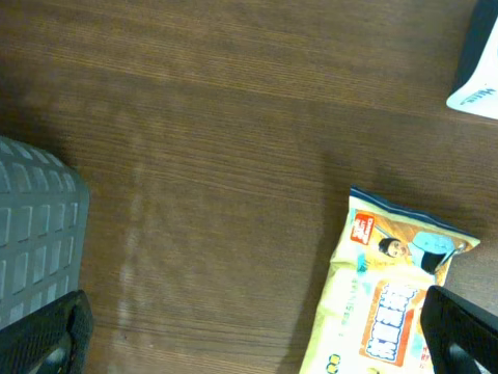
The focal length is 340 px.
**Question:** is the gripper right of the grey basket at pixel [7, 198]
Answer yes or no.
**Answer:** yes

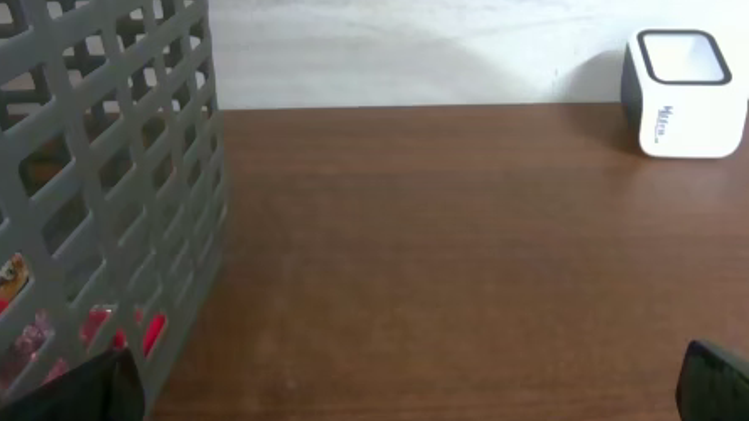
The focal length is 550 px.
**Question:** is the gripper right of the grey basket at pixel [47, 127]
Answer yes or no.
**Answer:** yes

